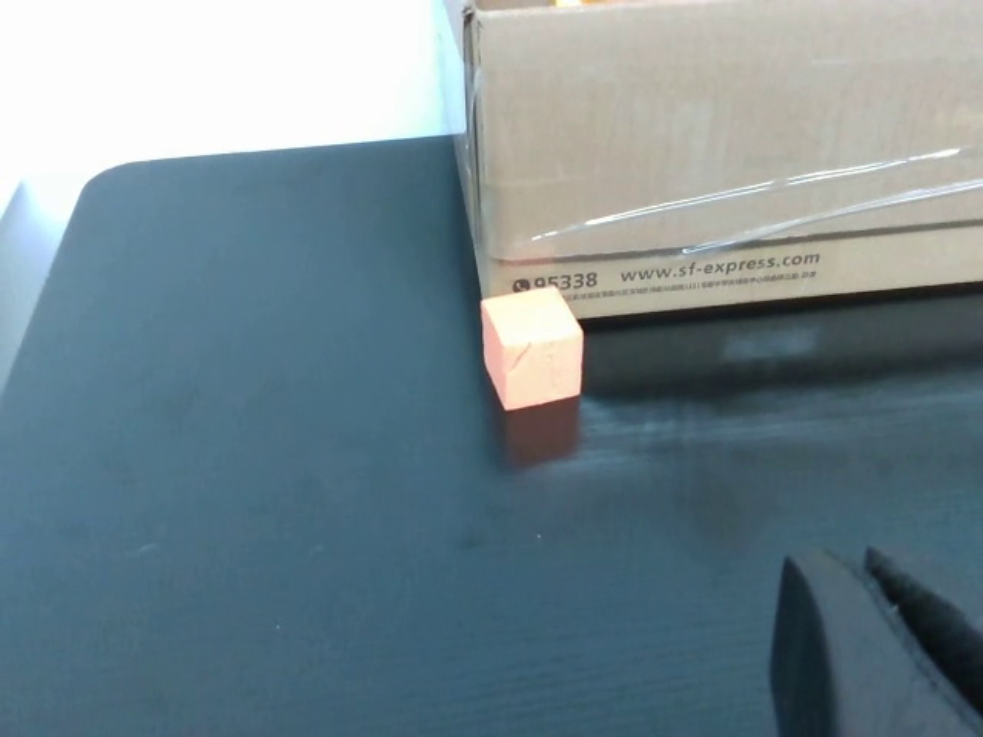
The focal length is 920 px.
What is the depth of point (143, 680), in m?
0.311
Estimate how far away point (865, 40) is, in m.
0.361
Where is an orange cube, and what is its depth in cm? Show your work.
Pixel: (533, 347)
Endpoints: (522, 292), (545, 404)
Size in the image = sqrt((545 - 522)**2 + (404 - 292)**2) = 114 px
True size ~ 5.0 cm
Depth = focal length * true size / size in the image = 920 * 5.0 / 114 = 40.4 cm
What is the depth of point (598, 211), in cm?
39.6
